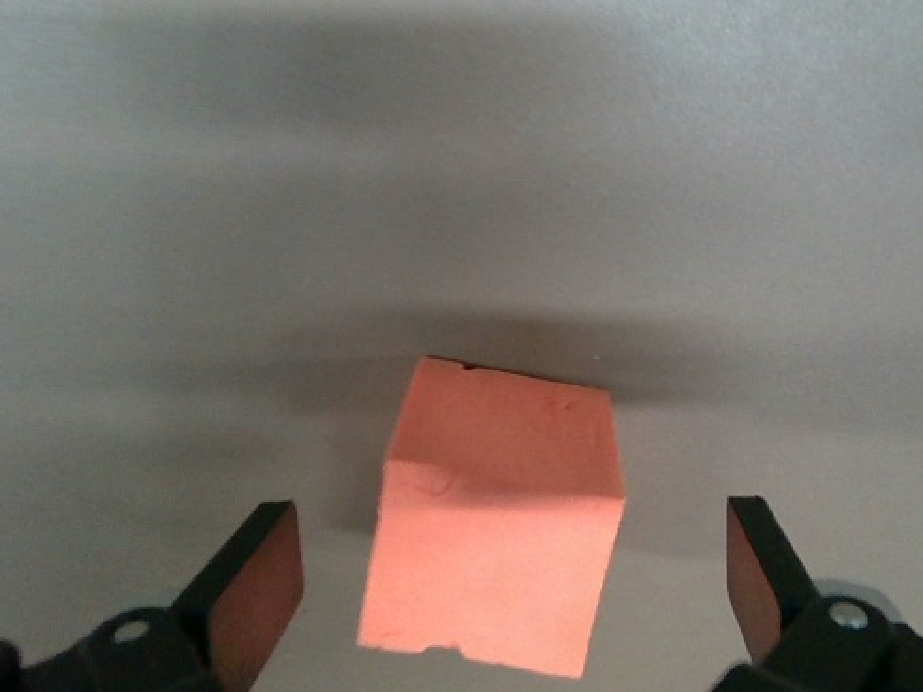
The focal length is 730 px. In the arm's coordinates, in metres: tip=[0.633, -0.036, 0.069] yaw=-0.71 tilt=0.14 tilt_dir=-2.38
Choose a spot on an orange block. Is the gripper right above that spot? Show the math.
Orange block: at (499, 540)
Going straight down, the gripper lands at: (527, 399)
Offset right in the image ≈ -0.006 m
Offset up in the image ≈ -0.022 m
Image right, in the arm's axes = (cos(yaw), sin(yaw)) = (cos(-0.71), sin(-0.71)) = (0.758, -0.652)
Image up, in the arm's axes = (-sin(yaw), cos(yaw)) = (0.652, 0.758)
Move = offset right × image right + offset up × image up = -0.006 × (0.758, -0.652) + (-0.022) × (0.652, 0.758) = (-0.019, -0.013) m
New position = tip + move = (0.633, -0.036) + (-0.019, -0.013) = (0.614, -0.049) m
Distance to move = √((-0.019)² + (-0.013)²) = 0.023 m
Lined up (within 0.02 m)? 0.023 ≥ 0.02, so no
